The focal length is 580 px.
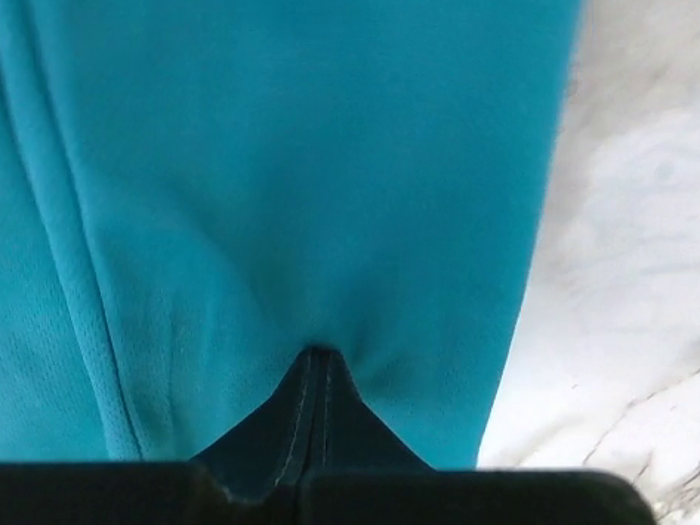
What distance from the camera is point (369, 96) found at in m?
0.114

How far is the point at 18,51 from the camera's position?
10.8 centimetres

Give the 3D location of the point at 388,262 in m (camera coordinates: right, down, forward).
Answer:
(0.009, 0.000, 0.134)

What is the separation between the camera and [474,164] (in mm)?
121

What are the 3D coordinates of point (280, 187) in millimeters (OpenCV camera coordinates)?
(-15, -16, 124)

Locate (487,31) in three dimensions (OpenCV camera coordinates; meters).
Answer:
(0.025, -0.042, 0.107)

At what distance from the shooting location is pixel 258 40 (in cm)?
10.8

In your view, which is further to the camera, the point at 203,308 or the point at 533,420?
the point at 533,420

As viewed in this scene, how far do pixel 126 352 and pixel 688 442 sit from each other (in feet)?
0.537

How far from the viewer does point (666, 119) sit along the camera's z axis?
0.116 meters

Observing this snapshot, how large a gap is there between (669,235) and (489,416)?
0.068m

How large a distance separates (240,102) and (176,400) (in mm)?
86

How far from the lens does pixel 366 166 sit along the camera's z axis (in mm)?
121

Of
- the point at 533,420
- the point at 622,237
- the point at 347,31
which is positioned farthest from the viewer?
the point at 533,420

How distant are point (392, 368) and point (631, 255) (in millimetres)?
64

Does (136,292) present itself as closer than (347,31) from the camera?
No

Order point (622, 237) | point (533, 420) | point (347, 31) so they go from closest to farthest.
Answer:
1. point (347, 31)
2. point (622, 237)
3. point (533, 420)

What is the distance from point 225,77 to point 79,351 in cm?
8.3

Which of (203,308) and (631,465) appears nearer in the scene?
(203,308)

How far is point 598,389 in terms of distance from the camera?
0.516ft

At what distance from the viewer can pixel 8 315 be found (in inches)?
5.57

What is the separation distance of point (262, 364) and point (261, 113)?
0.066 meters

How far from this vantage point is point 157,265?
13.3 centimetres
